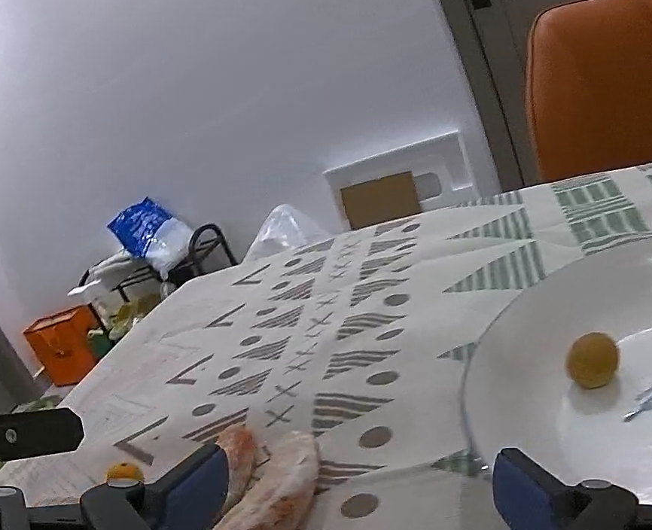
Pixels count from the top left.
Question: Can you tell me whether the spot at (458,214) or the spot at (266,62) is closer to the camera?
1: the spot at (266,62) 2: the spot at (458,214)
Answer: 2: the spot at (458,214)

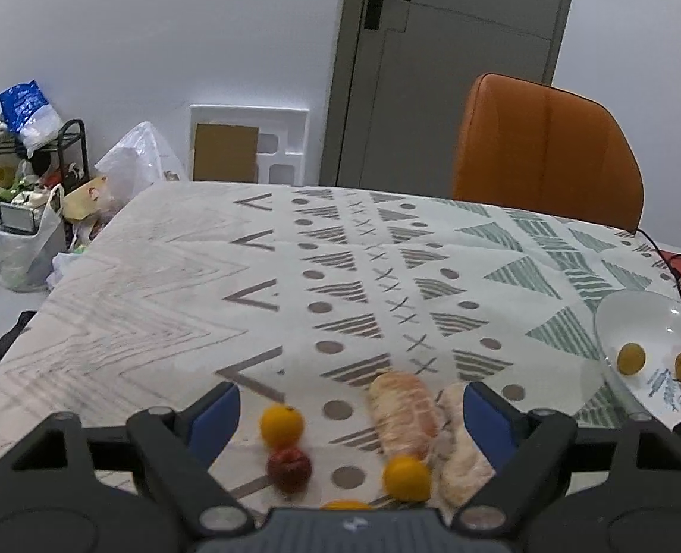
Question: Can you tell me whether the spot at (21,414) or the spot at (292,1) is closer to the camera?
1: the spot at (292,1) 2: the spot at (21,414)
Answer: 2: the spot at (21,414)

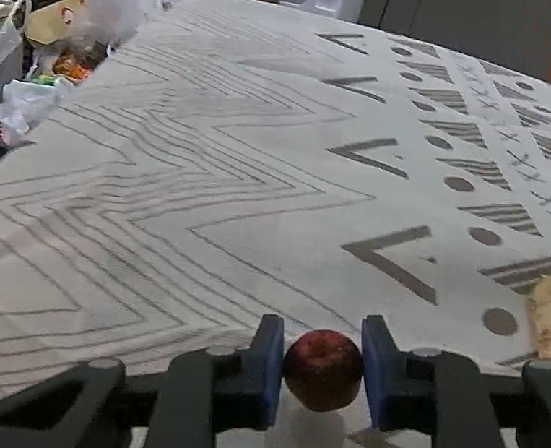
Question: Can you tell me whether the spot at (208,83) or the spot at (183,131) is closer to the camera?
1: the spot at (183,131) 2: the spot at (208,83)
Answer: 1: the spot at (183,131)

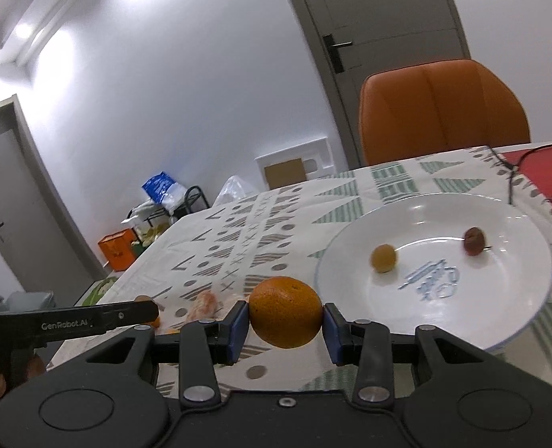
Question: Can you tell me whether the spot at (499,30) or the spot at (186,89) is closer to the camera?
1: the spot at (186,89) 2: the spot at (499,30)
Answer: 2: the spot at (499,30)

